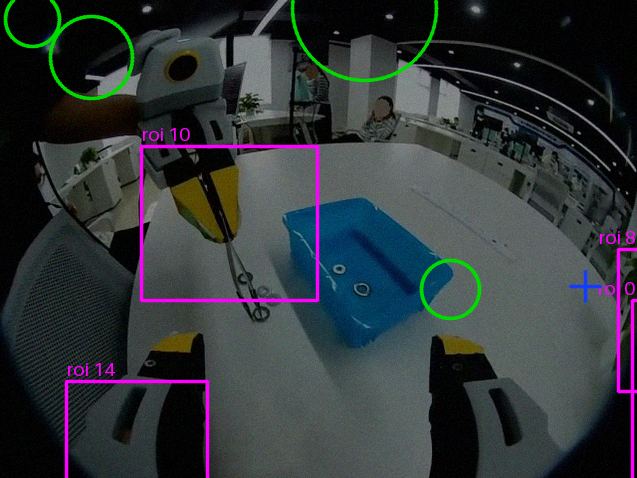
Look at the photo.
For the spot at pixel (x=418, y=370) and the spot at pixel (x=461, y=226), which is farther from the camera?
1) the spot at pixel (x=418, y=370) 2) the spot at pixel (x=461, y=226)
2) the spot at pixel (x=461, y=226)

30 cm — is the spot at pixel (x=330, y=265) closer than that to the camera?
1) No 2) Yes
2) Yes

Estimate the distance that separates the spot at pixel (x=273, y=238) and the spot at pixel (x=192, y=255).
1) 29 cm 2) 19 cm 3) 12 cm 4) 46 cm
3) 12 cm

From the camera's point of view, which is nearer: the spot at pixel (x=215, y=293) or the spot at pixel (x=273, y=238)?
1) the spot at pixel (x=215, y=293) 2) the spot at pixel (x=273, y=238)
1) the spot at pixel (x=215, y=293)

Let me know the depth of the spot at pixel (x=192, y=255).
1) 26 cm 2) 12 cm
1) 26 cm

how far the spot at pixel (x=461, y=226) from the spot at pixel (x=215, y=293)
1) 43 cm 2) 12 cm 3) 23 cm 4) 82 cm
1) 43 cm

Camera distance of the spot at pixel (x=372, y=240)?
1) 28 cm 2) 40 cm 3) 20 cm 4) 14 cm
1) 28 cm

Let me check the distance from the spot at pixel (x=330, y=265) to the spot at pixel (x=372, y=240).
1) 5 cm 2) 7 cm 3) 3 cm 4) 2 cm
2) 7 cm

